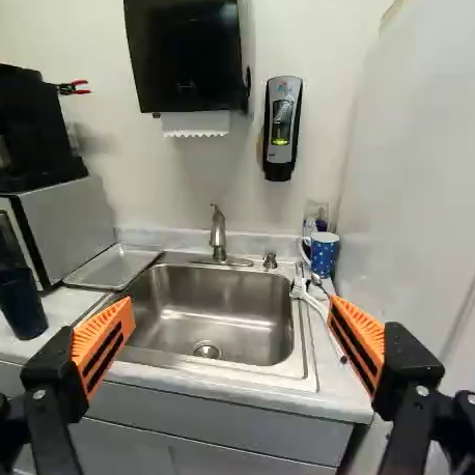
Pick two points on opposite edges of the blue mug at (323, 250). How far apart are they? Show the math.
Physical size ~ 14.9 cm
Opposite edges: (321, 277), (326, 232)
Apparent size = sqrt((326 - 321)**2 + (277 - 232)**2) = 45 px
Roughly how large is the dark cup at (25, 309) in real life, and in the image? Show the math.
Physical size ~ 17.6 cm
Opposite edges: (6, 271), (38, 335)
Apparent size = sqrt((38 - 6)**2 + (335 - 271)**2) = 72 px
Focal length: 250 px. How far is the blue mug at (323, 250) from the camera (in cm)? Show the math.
Distance = focal length * physical size / apparent size = 250 * 14.9 / 45 = 82.8 cm
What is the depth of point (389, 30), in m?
0.511
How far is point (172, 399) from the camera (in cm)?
52.9
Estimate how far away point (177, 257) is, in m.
1.011
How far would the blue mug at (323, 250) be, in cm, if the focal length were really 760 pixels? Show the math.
Distance = focal length * physical size / apparent size = 760 * 14.9 / 45 = 251.6 cm
